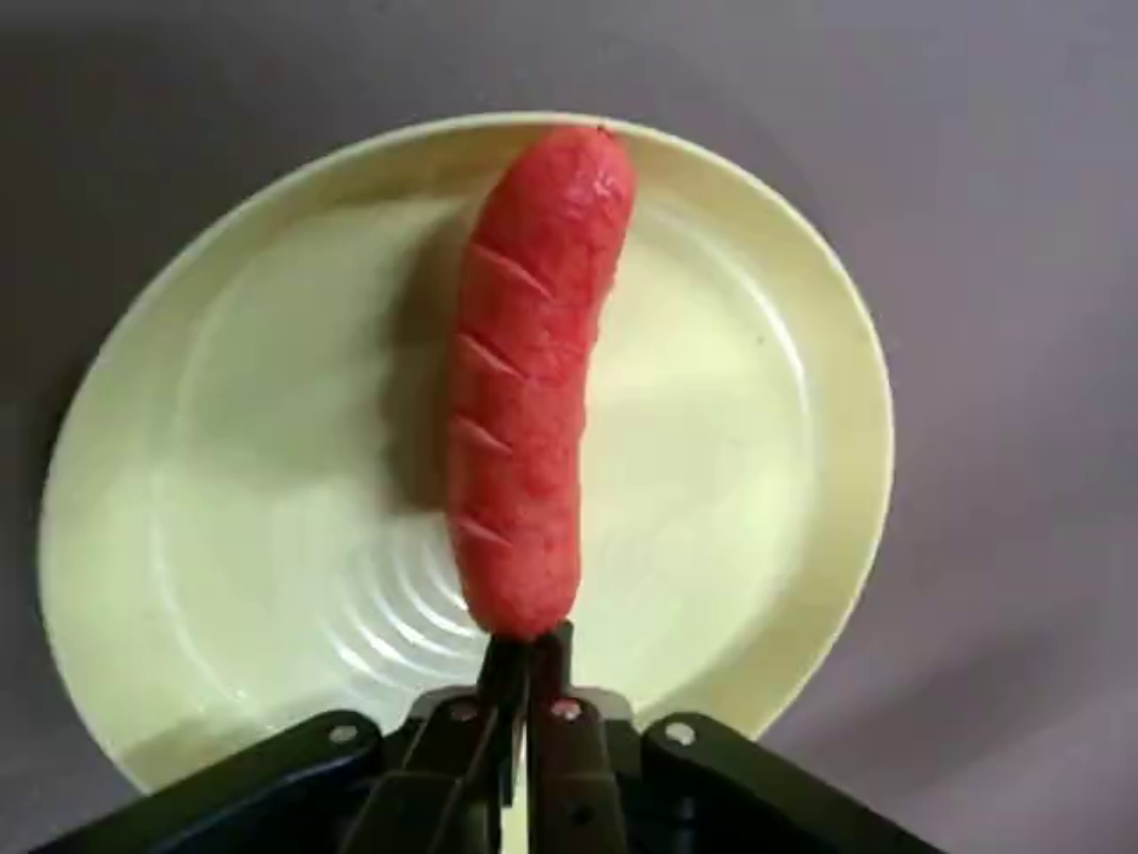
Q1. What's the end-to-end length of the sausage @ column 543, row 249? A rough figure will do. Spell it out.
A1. Nine centimetres.

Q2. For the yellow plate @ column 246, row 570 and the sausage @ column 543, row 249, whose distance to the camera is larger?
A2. The yellow plate.

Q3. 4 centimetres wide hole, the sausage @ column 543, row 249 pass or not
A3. Yes.

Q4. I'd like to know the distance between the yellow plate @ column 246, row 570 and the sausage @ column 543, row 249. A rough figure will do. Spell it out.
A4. Nine centimetres.

